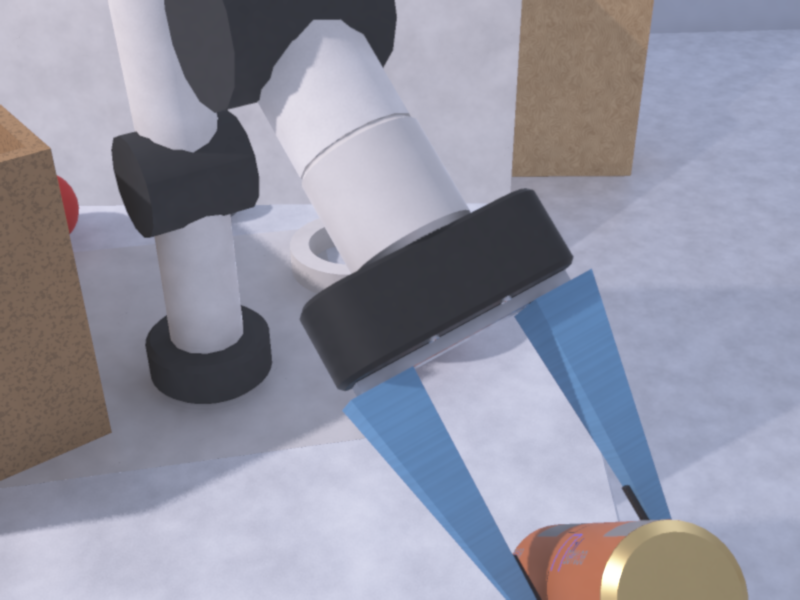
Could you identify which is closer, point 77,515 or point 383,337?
point 383,337

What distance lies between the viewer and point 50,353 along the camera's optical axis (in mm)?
658

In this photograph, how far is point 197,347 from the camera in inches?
28.91

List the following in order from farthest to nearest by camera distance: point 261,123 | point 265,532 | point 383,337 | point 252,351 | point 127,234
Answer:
point 261,123 > point 127,234 > point 252,351 > point 265,532 > point 383,337

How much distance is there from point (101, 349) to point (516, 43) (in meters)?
0.704

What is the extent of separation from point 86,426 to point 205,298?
0.395 feet

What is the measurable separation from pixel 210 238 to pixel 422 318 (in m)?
0.333

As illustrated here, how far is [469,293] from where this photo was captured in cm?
39.6

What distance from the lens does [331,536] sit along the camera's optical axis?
634 mm

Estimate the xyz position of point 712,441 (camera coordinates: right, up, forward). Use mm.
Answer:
(651, -295, 2105)

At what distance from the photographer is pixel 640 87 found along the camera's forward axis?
9.755 ft

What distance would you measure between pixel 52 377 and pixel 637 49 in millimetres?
2542

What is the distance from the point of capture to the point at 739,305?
2530 millimetres

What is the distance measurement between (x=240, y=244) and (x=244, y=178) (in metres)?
0.270

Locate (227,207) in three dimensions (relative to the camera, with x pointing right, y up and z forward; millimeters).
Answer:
(-116, 62, 682)

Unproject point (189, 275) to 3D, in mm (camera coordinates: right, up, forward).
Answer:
(-146, 17, 700)

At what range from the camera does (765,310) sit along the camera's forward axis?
251.0 cm

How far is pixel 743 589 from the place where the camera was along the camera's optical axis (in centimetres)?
34.5

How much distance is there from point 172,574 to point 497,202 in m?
0.337

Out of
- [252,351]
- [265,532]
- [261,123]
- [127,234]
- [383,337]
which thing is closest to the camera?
[383,337]

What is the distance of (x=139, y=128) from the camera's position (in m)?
0.653

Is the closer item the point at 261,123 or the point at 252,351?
the point at 252,351
